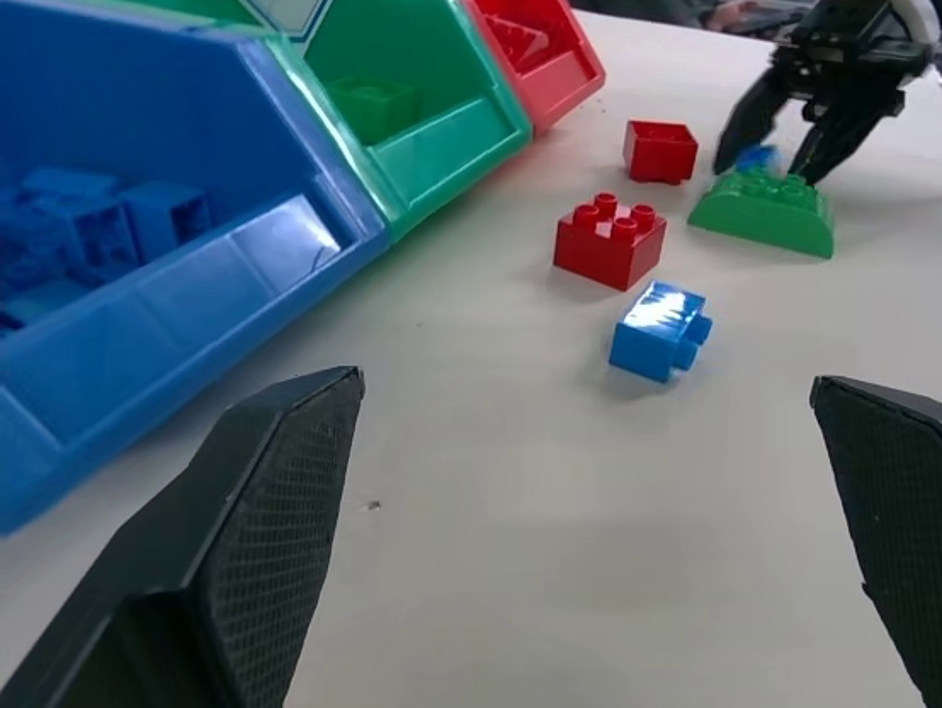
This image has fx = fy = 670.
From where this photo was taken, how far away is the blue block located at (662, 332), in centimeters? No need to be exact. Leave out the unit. 19
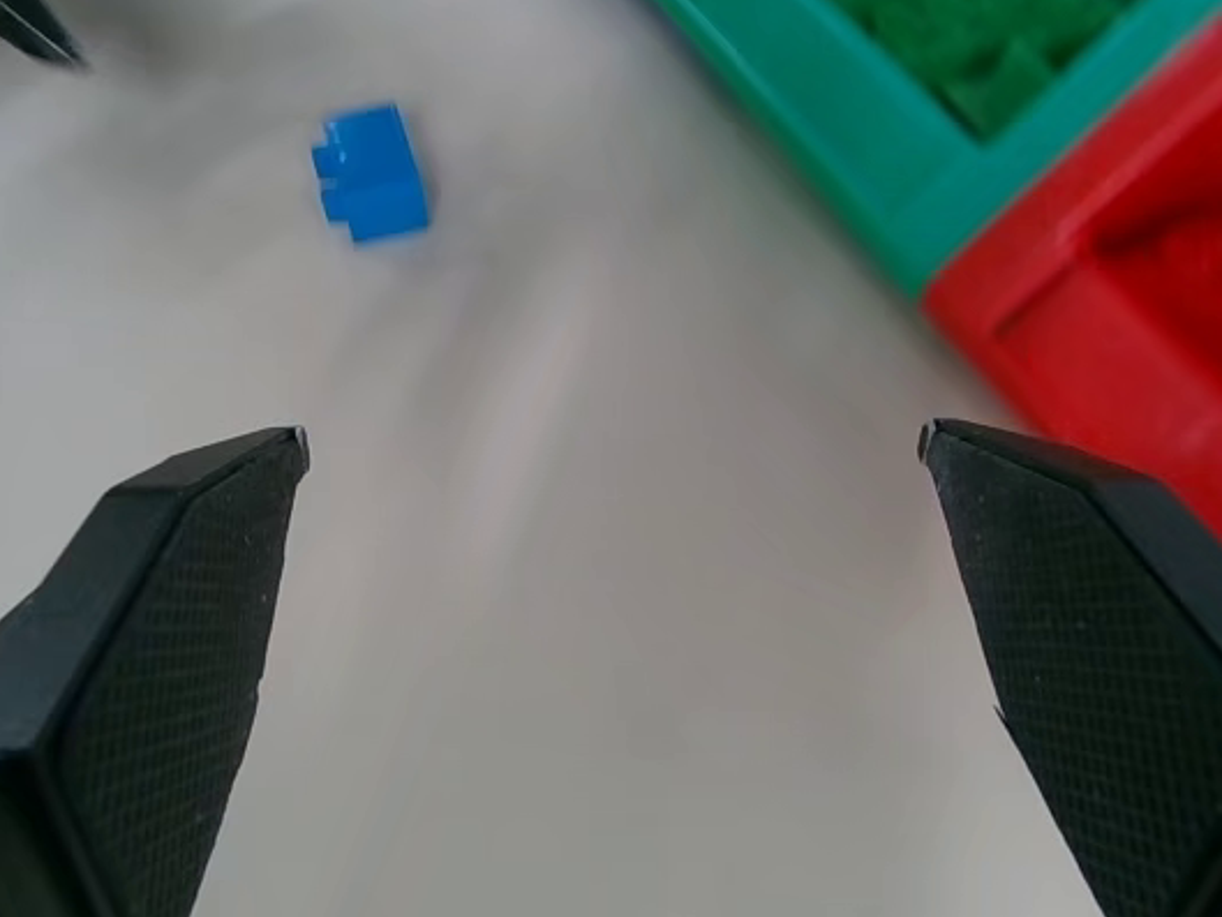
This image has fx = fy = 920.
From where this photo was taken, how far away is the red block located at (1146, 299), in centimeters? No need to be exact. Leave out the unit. 16
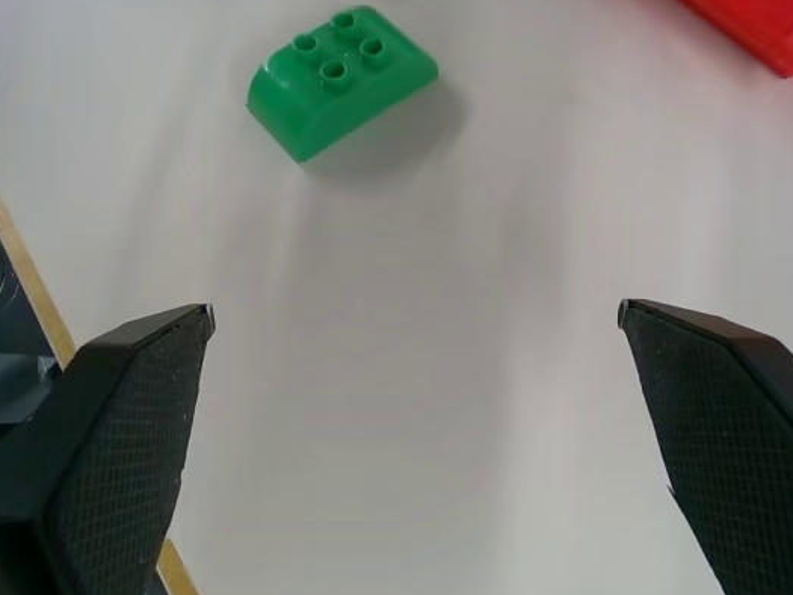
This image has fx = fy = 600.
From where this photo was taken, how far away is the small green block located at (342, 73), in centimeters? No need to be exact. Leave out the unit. 20
